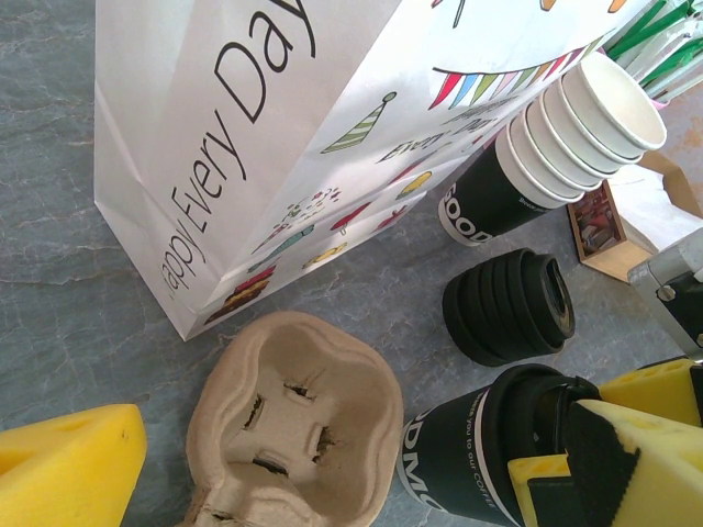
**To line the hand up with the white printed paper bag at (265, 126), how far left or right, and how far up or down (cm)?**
2.4 to the left / 5.4 up

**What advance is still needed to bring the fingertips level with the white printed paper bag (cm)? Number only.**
5.4

